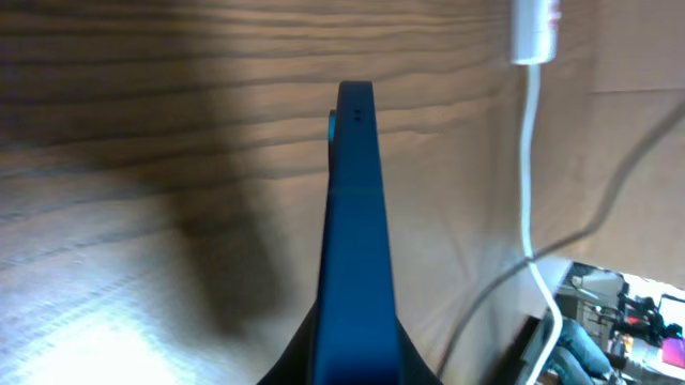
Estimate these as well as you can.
> Tell me how far into the scene pixel <649, 45> sits, measured from the camera. [centimetres] Tell me briefly.
Approximately 62.9 cm.
> Tell me how far into the scene pixel <198, 342> sits, measured from the camera. [centimetres] Tell me briefly.
Approximately 15.5 cm.
> Tell me how far into the scene pixel <292, 208> sits, measured from the camera. [centimetres] Tell me briefly.
Approximately 18.4 cm.
